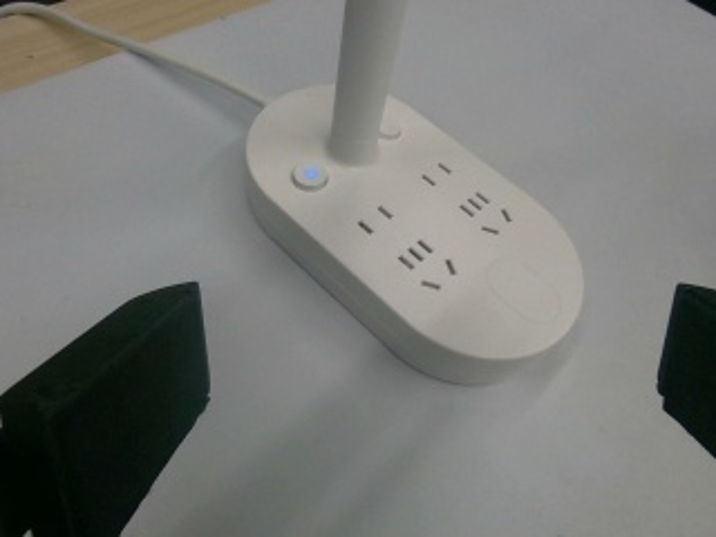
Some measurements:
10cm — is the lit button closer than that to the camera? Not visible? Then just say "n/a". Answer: No.
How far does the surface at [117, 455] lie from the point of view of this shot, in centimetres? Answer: About 6.8cm.
